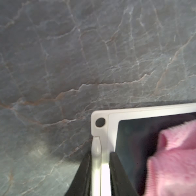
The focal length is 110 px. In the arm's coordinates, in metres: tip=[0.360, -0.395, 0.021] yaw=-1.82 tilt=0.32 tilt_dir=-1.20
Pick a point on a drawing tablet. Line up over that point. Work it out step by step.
Drawing tablet: at (112, 134)
Going straight down, the gripper lands at: (97, 158)
Offset right in the image: about 0.013 m
Offset up in the image: about 0.023 m
Image right, in the arm's axes = (cos(yaw), sin(yaw)) = (cos(-1.82), sin(-1.82)) = (-0.247, -0.969)
Image up, in the arm's axes = (-sin(yaw), cos(yaw)) = (0.969, -0.247)
Move = offset right * image right + offset up * image up = 0.013 * (-0.247, -0.969) + 0.023 * (0.969, -0.247) = (0.019, -0.018) m
New position = tip + move = (0.360, -0.395) + (0.019, -0.018) = (0.379, -0.413) m
Distance to move = sqrt(0.019^2 + (-0.018)^2) = 0.026 m
Lined up before moving (within 0.02 m)? 0.026 >= 0.02, so no
